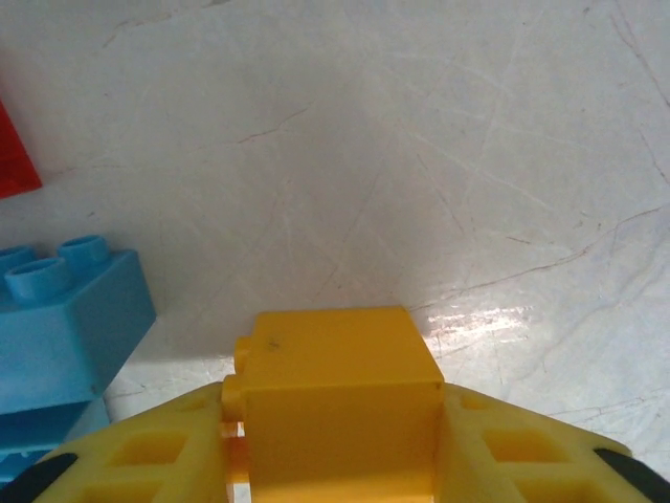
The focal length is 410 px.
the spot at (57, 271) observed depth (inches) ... 3
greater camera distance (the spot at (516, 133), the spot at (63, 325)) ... spot at (516, 133)
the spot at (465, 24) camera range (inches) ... 3
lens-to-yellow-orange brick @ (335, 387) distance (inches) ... 3
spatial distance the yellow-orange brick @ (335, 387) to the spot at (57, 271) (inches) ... 2
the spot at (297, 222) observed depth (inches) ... 4
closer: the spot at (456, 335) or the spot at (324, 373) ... spot at (324, 373)
